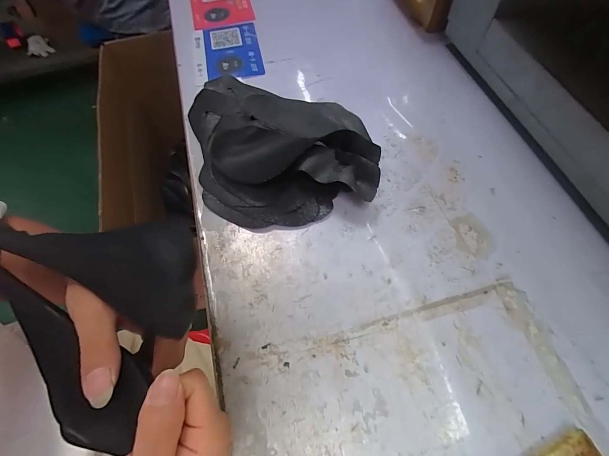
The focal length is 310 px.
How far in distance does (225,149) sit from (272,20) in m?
0.652

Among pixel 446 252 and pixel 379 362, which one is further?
pixel 446 252

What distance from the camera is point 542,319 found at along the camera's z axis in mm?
329

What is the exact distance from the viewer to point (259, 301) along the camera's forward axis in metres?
0.353

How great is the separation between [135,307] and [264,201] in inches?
8.25

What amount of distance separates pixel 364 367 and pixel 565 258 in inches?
10.39

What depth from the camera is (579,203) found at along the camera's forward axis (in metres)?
0.390

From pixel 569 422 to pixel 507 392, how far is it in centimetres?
5.3

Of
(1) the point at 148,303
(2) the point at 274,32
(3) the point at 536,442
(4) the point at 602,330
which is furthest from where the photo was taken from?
(2) the point at 274,32

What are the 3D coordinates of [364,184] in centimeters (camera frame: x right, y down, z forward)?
(7.5, -5.4, 38.7)

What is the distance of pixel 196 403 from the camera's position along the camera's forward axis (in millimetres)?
203

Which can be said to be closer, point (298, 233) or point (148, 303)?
point (148, 303)

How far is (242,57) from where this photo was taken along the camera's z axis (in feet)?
1.872

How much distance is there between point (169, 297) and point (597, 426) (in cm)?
39.4

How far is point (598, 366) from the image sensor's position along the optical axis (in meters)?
0.306

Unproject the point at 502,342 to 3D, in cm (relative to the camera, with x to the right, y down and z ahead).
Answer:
(20.6, 11.9, 32.0)

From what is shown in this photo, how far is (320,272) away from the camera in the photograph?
1.198ft

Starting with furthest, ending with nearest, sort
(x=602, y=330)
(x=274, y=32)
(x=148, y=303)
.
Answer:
(x=274, y=32)
(x=602, y=330)
(x=148, y=303)

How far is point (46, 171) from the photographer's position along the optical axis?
5.886 feet

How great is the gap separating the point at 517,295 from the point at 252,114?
1.344 feet

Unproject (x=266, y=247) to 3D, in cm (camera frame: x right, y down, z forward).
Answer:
(-4.8, 2.4, 38.3)

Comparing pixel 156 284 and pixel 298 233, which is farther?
pixel 298 233

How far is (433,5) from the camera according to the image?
0.506m
